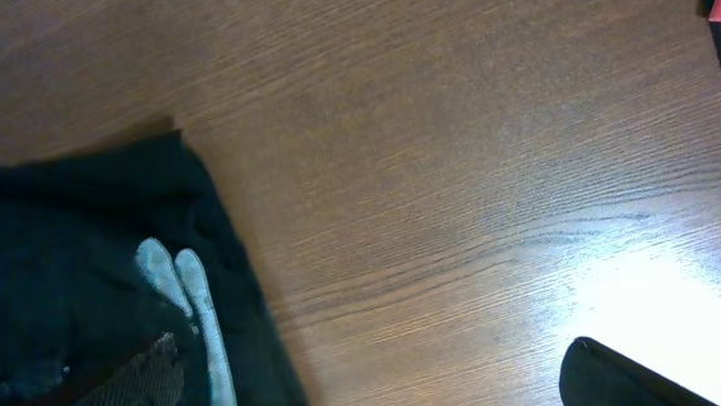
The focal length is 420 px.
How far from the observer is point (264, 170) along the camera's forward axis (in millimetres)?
305

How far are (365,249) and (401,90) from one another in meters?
0.117

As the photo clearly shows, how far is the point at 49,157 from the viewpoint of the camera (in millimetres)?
318

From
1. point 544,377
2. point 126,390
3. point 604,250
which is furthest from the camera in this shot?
point 544,377

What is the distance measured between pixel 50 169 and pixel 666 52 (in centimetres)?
44.8

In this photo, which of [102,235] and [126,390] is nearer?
[126,390]

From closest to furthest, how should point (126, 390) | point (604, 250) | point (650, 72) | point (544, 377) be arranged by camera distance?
point (126, 390) → point (650, 72) → point (604, 250) → point (544, 377)

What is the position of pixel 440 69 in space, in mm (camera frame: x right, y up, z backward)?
(55, 91, -281)

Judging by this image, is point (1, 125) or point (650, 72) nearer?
point (650, 72)

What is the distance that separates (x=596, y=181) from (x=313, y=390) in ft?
0.878

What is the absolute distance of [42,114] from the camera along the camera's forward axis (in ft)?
1.025

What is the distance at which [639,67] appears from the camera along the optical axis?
26.9cm

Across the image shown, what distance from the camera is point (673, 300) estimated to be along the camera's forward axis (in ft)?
0.966

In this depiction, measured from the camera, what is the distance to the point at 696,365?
0.989ft

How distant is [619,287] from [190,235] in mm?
322

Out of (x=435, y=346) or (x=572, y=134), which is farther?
(x=435, y=346)

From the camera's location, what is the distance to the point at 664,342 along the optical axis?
30.0 centimetres

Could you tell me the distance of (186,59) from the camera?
295mm

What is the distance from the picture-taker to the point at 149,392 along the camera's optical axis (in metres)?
0.084

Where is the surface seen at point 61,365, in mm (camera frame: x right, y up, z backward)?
(-253, -138, -352)

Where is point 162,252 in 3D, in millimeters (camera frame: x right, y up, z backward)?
(-152, -38, -320)

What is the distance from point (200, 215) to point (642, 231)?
322mm

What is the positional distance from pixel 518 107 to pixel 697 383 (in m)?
0.251
